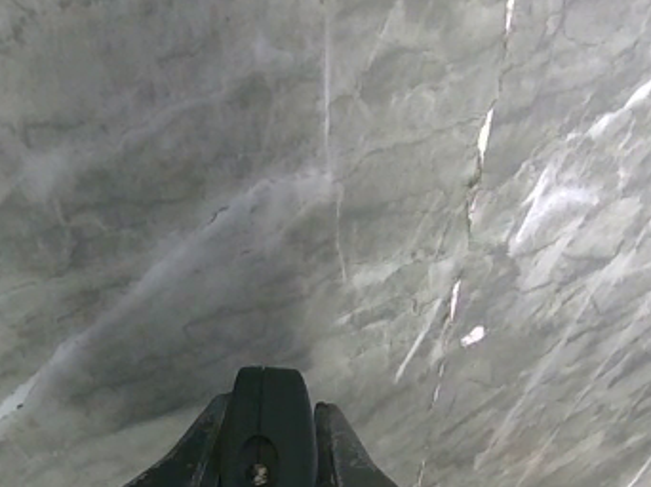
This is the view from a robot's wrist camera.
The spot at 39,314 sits 12.0 cm from the camera.
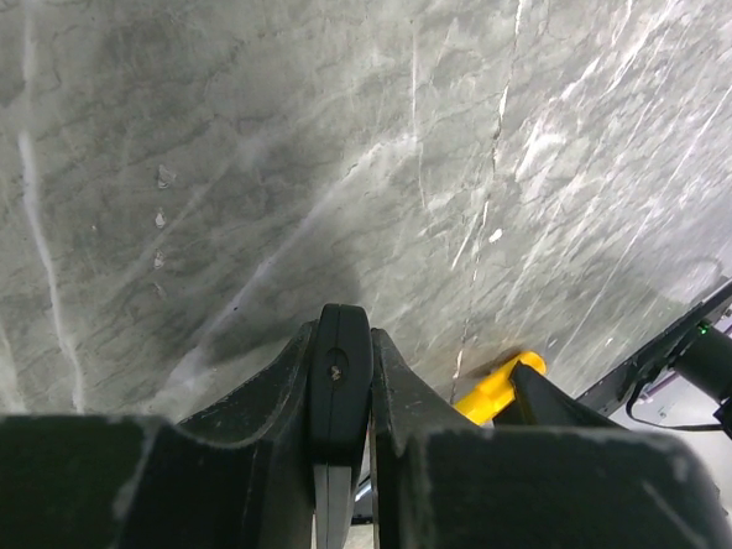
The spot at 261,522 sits 6.1 cm from the camera.
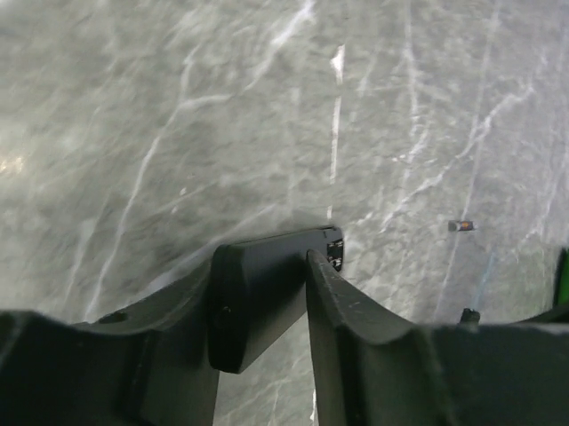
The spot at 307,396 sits 23.3 cm from the camera.
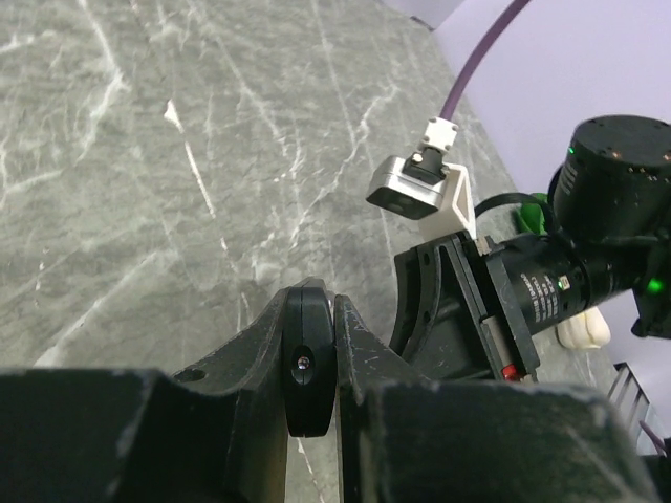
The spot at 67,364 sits 19.3 cm from the camera.
